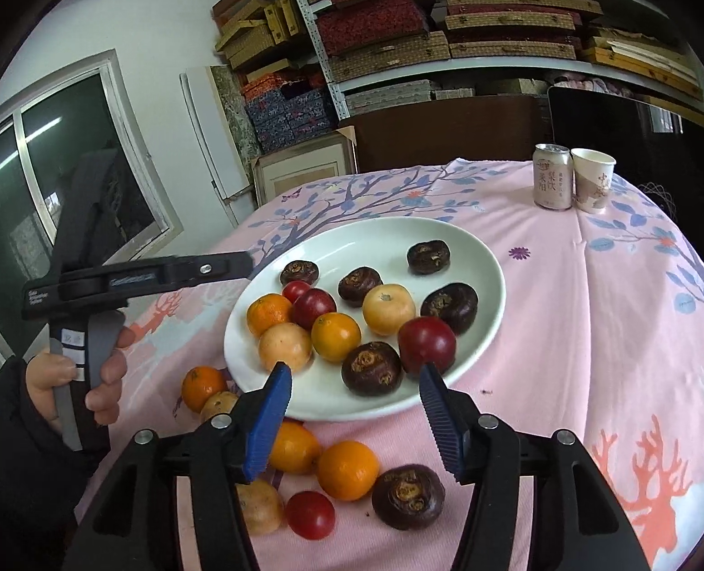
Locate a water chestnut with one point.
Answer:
(408, 496)

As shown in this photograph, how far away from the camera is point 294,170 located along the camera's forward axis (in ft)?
4.409

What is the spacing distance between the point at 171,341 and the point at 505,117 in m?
1.239

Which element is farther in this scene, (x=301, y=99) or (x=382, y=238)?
(x=301, y=99)

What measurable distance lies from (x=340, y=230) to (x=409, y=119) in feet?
3.192

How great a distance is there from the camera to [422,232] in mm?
306

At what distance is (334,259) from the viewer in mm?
339

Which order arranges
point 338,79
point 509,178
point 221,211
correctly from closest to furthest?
1. point 509,178
2. point 338,79
3. point 221,211

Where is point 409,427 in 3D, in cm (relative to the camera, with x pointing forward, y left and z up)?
(16.4, -3.7, -9.2)

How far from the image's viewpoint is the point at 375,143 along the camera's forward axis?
1.155 m

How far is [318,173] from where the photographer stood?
129.3cm

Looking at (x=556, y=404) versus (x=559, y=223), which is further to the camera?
(x=559, y=223)

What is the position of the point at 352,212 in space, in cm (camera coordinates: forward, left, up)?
(48.5, -0.1, 13.0)

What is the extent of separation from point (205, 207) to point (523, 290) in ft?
4.929

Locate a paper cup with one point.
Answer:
(592, 181)

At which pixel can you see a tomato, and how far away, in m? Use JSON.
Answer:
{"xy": [310, 515], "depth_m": 0.111}

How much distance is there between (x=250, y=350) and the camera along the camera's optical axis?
0.242 m

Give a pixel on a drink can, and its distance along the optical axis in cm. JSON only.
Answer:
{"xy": [552, 176], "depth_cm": 29.4}

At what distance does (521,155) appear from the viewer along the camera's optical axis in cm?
89.2

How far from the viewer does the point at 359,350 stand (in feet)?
0.632

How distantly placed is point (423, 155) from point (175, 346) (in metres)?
1.148

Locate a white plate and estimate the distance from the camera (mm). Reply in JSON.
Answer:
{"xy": [473, 260], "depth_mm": 243}
